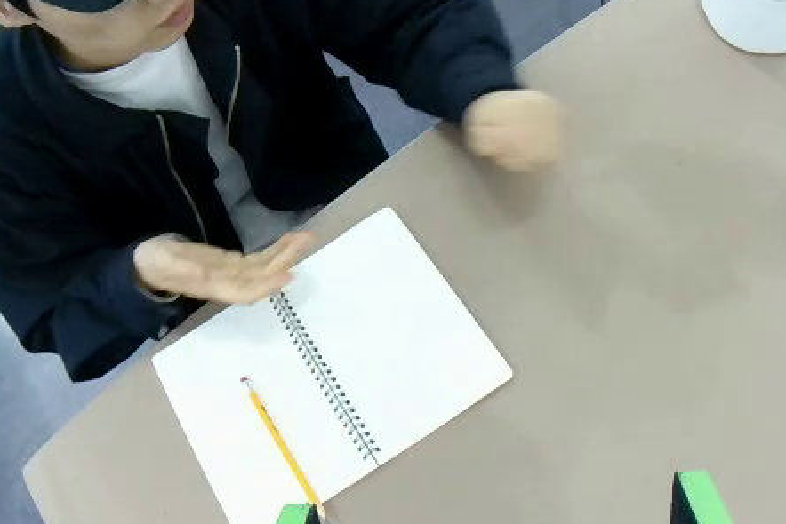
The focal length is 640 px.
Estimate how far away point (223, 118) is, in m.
0.613
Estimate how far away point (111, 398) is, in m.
0.583
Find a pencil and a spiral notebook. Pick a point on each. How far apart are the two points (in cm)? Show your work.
Pencil: pixel (290, 460), depth ≈ 54.1 cm
Spiral notebook: pixel (365, 354), depth ≈ 57.1 cm
Difference across the image ≈ 11.2 cm
Depth difference = 57.1 - 54.1 = 3.0 cm
Straight-line distance = sqrt(difference across the image^2 + depth difference^2) = sqrt(11.2^2 + 3.0^2) = 11.6 cm
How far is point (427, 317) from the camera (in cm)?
57.9
